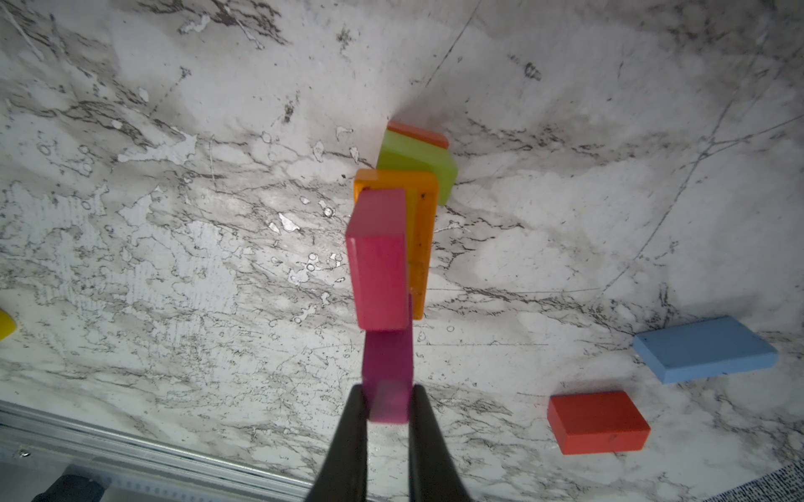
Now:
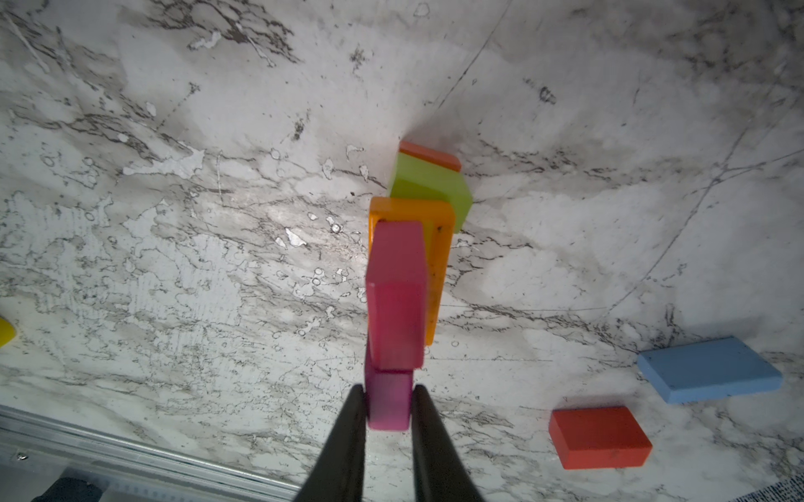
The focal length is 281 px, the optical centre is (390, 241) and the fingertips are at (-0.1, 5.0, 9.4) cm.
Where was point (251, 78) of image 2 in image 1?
[241, 61]
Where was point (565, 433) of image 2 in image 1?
[564, 419]
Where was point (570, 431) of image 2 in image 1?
[569, 417]
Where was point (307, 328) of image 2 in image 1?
[303, 315]
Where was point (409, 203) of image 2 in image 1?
[394, 173]
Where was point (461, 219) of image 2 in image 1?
[445, 189]
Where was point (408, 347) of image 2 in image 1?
[394, 307]
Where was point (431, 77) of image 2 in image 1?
[417, 55]
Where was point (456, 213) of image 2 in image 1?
[440, 183]
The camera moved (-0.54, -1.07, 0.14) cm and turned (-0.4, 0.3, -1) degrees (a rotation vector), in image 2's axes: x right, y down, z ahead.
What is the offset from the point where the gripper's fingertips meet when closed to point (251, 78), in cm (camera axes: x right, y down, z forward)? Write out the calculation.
In image 1: (241, 61)
Lens distortion: small
With the camera's turn undone = (241, 61) rotated by (0.4, -0.3, 1) degrees = (242, 55)
Disparity in y = 55 - 78 = -23 px
Pixels from centre = 55 - 241 = -186 px
Depth = (focal length × move down - pixels from centre × move ahead) / disparity = (281 × (-1.07) - (-186) × 0.14) / (-23) = (-300.67 - (-26.04)) / (-23) = -274.63 / (-23) = 11.9 cm
Right of the camera ≈ -5.9 cm
Down from the camera ≈ -6.4 cm
From the fingertips = (right, down, depth) - fingertips = (-5.9, -6.4, 11.9) - (-0.1, 5.0, 9.4) = (-5.8, -11.4, 2.5) cm
Would the fingertips close on that exact spot? no
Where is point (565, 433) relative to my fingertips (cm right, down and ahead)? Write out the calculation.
In image 1: (564, 419)
Lens distortion: small
With the camera's turn undone = (564, 419) rotated by (0.4, -0.3, 1) degrees = (558, 419)
Disparity in y = 419 - 433 = -14 px
Pixels from centre = 419 - 241 = 178 px
Depth = (focal length × move down - pixels from centre × move ahead) / disparity = (281 × (-1.07) - 178 × 0.14) / (-14) = (-300.67 - 24.92) / (-14) = -325.59 / (-14) = 23.3 cm
Right of the camera ≈ 14.6 cm
Down from the camera ≈ 14.9 cm
From the fingertips = (right, down, depth) - fingertips = (14.6, 14.9, 23.3) - (-0.1, 5.0, 9.4) = (14.7, 9.9, 13.9) cm
Would the fingertips close on that exact spot? no
